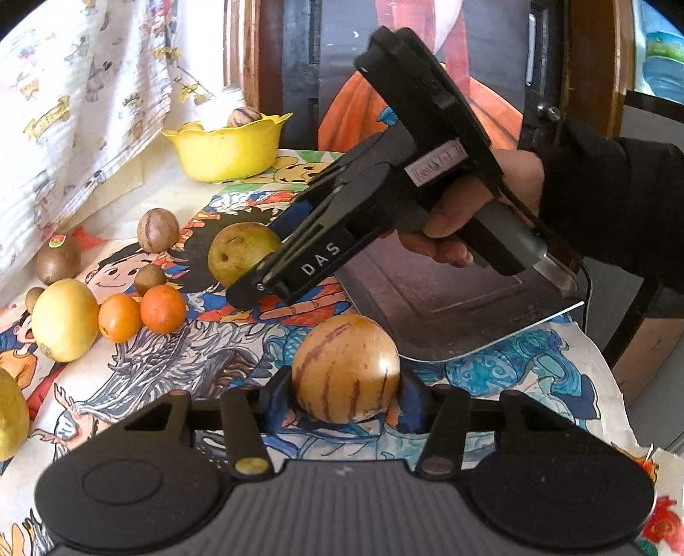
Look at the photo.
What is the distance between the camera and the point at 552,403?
14.8 centimetres

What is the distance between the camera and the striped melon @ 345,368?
12.1 centimetres

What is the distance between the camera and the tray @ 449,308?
22.2 centimetres

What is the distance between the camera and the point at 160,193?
43.4 centimetres

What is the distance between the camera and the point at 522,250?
18.6 centimetres

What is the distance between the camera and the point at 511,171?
16.1 centimetres

